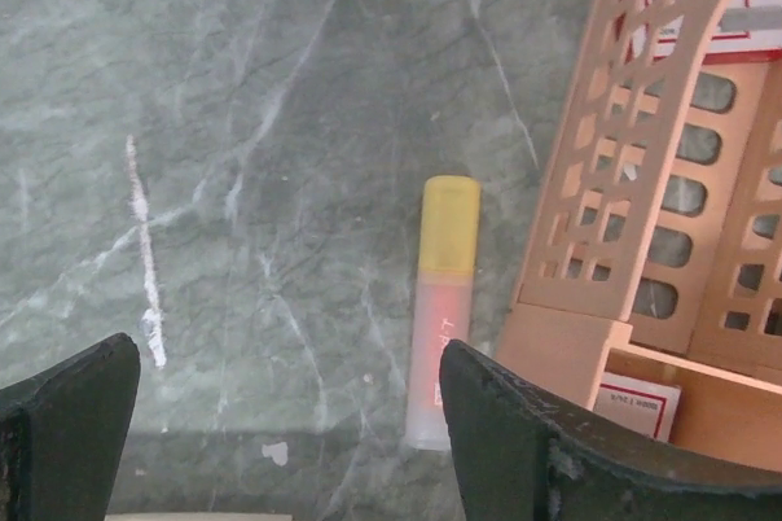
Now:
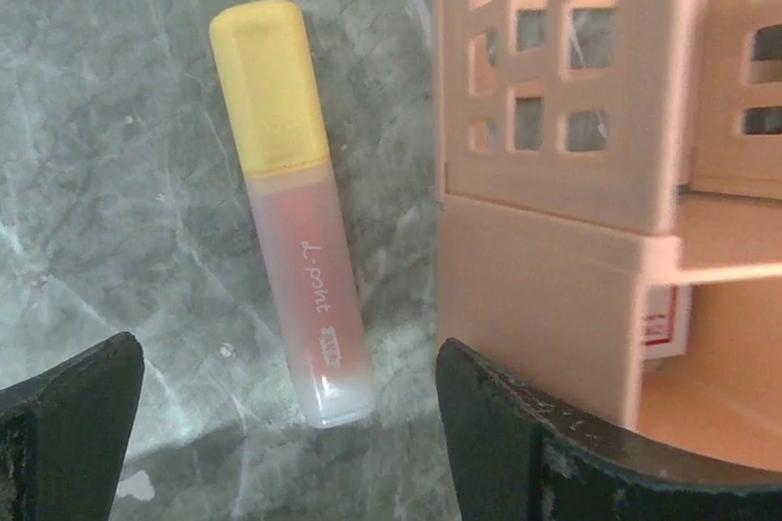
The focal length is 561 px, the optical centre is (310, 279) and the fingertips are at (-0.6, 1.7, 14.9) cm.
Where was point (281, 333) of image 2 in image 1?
[408, 377]
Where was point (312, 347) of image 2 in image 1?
[426, 392]
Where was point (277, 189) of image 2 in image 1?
[435, 283]
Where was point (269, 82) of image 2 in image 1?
[452, 220]
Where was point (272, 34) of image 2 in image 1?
[461, 196]
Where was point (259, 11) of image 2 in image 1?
[457, 181]
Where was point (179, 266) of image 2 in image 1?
[357, 313]
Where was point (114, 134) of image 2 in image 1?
[347, 224]
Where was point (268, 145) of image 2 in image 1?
[439, 256]
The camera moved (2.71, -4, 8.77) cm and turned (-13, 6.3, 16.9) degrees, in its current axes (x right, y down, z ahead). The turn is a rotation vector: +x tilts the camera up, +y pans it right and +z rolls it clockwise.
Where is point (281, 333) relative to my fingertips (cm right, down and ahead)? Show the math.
Same point in image 1: (408, 377)
Lens distortion: small
Corrected for the turn = (408, 377) rotated by (13, -6.3, -16.9) degrees = (351, 227)
Disparity in y = 227 − 333 = -106 px
Pixels from centre = 227 − 279 = -52 px
Depth = (focal length × move down − pixels from centre × move ahead) / disparity = (561 × (-4) − (-52) × 8.77) / (-106) = (-2244 − (-456.04)) / (-106) = -1787.96 / (-106) = 16.9 cm
Right of the camera = (x − centre x) × depth / focal length = (281 − 310) × 16.9 / 561 = -0.9 cm
Down from the camera = (y − centre y) × depth / focal length = (333 − 279) × 16.9 / 561 = 1.6 cm
Offset = (right, down, depth) − fingertips = (-0.9, 1.6, 16.9) − (-0.6, 1.7, 14.9) = (-0.3, -0.1, 2.0) cm
Would closing now pinch that exact spot? maybe
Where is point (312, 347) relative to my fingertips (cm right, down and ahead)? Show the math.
Same point in image 1: (426, 392)
Lens distortion: small
Corrected for the turn = (426, 392) rotated by (13, -6.3, -16.9) degrees = (371, 236)
Disparity in y = 236 − 347 = -111 px
Pixels from centre = 236 − 279 = -43 px
Depth = (focal length × move down − pixels from centre × move ahead) / disparity = (561 × (-4) − (-43) × 8.77) / (-111) = (-2244 − (-377.11)) / (-111) = -1866.89 / (-111) = 16.8 cm
Right of the camera = (x − centre x) × depth / focal length = (312 − 310) × 16.8 / 561 = 0.1 cm
Down from the camera = (y − centre y) × depth / focal length = (347 − 279) × 16.8 / 561 = 2.0 cm
Offset = (right, down, depth) − fingertips = (0.1, 2.0, 16.8) − (-0.6, 1.7, 14.9) = (0.7, 0.3, 1.9) cm
Would closing now pinch that exact spot? maybe
